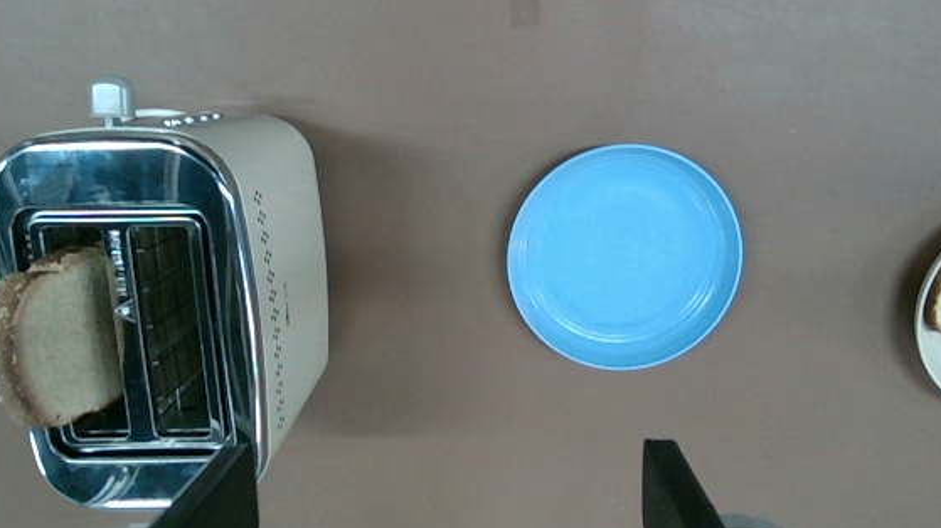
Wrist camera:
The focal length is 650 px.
Input: On which side should I place a label so it stays clear of the blue plate seen at (627, 249), right or left?
Output: left
Input: In a right-to-left scan of the image, is the toaster met before or after the midpoint?
Output: after
Input: Which direction, left or right, would a camera pan that heads away from the blue plate seen at (627, 249)?
Output: left
